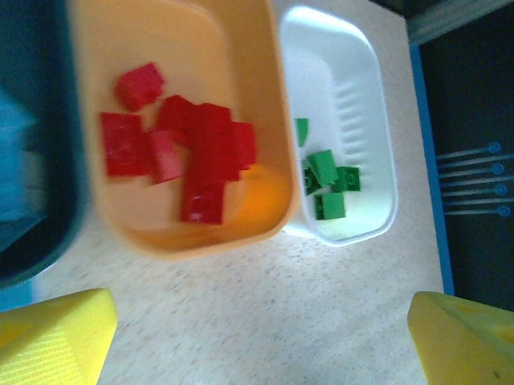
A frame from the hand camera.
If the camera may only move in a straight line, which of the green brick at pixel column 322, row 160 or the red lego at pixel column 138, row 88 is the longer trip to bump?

The green brick.

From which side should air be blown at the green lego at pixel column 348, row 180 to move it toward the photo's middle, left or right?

Right.

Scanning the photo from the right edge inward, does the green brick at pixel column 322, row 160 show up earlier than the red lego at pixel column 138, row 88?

Yes.

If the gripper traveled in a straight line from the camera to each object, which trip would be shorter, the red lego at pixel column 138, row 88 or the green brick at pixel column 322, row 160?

The red lego.

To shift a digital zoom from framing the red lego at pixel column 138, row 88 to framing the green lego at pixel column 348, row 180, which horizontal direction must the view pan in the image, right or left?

Right.

